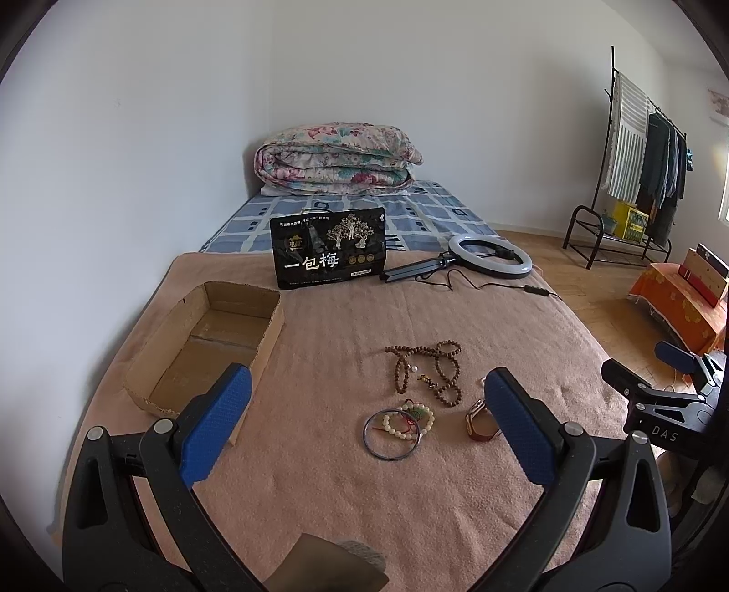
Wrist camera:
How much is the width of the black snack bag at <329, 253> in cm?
Roughly 15 cm.

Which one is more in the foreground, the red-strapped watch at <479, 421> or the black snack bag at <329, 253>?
the red-strapped watch

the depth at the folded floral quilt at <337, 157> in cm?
Somewhere near 114 cm.

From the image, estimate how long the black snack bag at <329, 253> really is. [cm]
Roughly 24 cm at its longest.

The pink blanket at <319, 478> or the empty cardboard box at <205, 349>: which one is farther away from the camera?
The farther one is the empty cardboard box.

